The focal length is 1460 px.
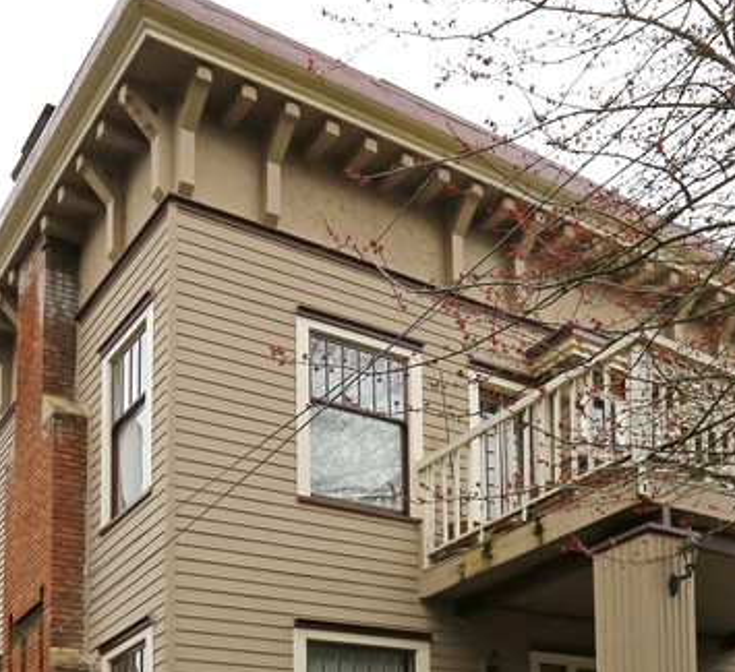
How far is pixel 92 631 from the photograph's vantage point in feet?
48.1

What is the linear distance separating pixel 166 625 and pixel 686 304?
7308mm

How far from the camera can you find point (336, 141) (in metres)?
14.7

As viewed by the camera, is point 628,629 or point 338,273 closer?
point 628,629

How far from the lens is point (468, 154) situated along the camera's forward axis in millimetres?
6762

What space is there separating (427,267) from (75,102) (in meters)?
4.00

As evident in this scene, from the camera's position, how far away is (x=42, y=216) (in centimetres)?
1607

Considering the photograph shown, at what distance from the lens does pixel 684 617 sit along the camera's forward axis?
11.7 m

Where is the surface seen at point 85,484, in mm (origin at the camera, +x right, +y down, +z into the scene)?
(-2983, 1580, 15402)

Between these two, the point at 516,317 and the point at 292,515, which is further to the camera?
the point at 292,515

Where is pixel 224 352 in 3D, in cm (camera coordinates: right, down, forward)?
(-137, 16, 1401)

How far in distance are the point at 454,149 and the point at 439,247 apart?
3.91 ft

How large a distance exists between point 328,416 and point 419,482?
3.87 ft

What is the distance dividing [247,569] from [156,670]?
126cm

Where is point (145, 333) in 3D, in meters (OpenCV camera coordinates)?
(-2.17, -0.01, 14.37)

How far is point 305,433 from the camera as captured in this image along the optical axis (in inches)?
563

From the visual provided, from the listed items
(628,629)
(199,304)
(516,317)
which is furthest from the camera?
(199,304)

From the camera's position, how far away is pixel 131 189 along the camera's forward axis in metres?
15.1

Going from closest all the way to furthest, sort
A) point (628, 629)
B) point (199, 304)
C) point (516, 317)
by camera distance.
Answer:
point (516, 317)
point (628, 629)
point (199, 304)

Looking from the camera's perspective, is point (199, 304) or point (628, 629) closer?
point (628, 629)

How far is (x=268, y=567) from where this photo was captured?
13556 millimetres

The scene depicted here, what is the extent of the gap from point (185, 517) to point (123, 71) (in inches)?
166

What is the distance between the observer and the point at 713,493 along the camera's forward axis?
483 inches
